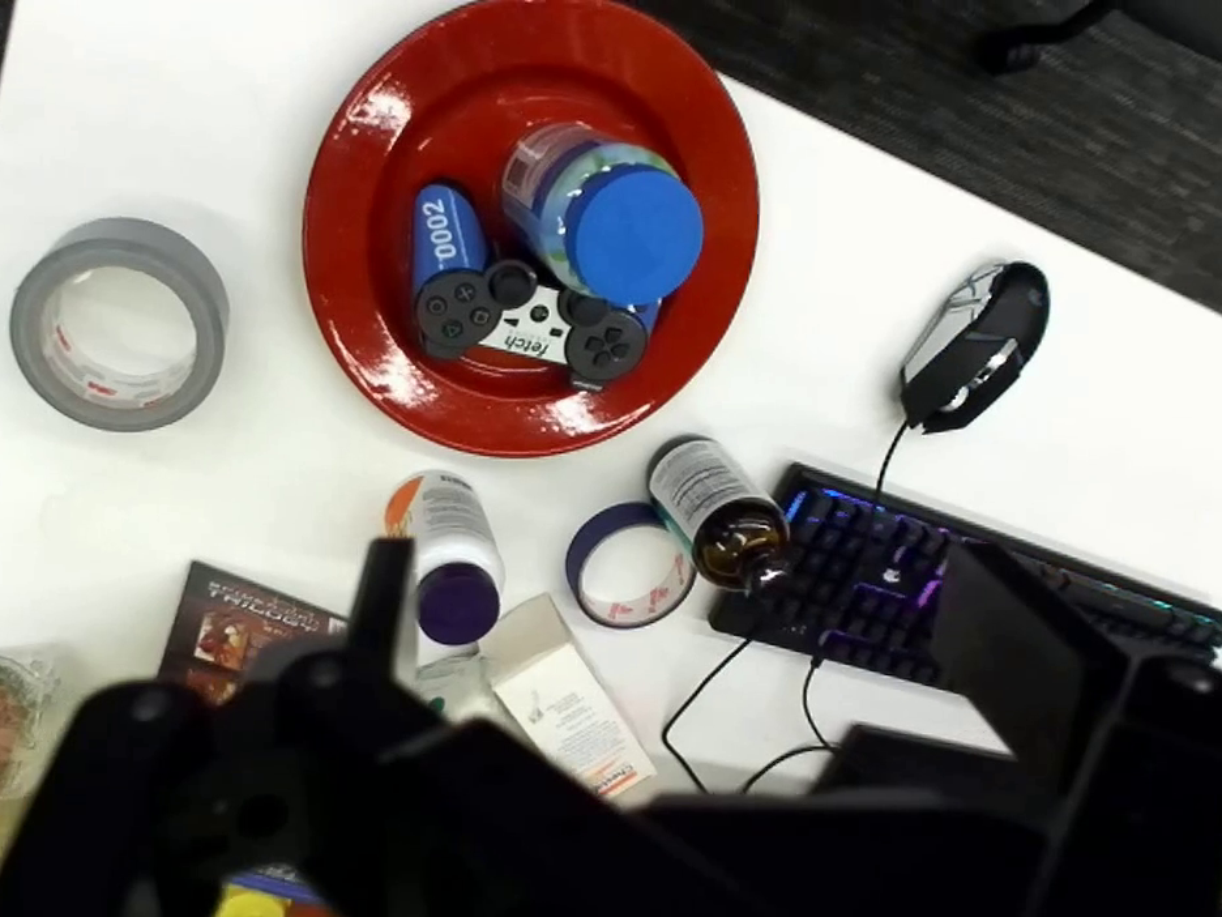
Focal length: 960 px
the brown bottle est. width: 2.1 inches
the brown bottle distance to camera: 21.9 inches
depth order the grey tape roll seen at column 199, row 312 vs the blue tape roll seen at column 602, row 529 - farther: the blue tape roll
